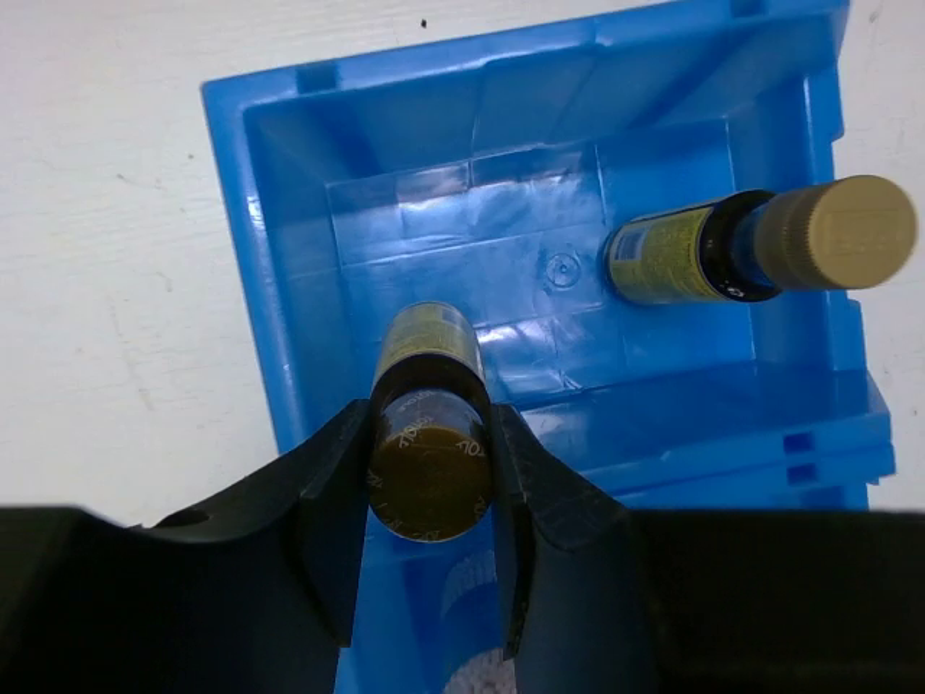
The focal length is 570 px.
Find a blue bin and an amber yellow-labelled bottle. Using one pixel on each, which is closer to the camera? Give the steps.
Blue bin: at (464, 172), depth ≈ 28.2 cm
Amber yellow-labelled bottle: at (843, 234), depth ≈ 14.0 cm
Depths: 14.0 < 28.2
Closer: amber yellow-labelled bottle
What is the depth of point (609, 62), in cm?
18.7
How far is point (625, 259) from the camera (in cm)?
25.1
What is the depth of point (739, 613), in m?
0.03
